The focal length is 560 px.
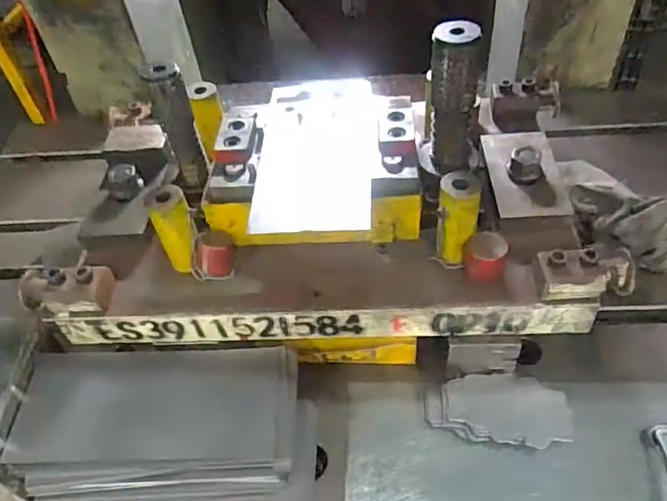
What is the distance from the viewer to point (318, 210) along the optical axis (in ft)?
1.868

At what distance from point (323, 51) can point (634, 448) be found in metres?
2.114

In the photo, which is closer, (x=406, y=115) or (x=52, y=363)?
(x=52, y=363)

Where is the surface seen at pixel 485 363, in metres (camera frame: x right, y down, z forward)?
(0.163, 0.121, 0.600)

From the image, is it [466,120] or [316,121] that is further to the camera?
[316,121]

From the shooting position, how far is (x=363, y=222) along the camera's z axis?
1.807 ft

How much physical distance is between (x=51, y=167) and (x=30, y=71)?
0.280m

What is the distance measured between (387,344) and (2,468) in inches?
15.95

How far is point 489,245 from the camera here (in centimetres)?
57.5

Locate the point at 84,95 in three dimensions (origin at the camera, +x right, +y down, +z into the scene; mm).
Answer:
(-491, -305, 1130)

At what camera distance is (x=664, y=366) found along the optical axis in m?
0.666

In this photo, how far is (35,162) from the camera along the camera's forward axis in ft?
3.613

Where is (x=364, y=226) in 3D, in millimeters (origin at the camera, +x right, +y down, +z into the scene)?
(30, -23, 549)

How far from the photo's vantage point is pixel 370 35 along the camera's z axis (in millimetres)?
2436

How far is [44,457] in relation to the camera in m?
0.550

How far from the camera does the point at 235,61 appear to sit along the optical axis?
2.198m

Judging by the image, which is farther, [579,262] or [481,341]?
[481,341]

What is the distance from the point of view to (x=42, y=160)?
1104mm

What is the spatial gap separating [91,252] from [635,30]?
1988 mm

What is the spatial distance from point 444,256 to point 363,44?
2.062 metres

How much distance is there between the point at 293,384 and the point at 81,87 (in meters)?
0.823
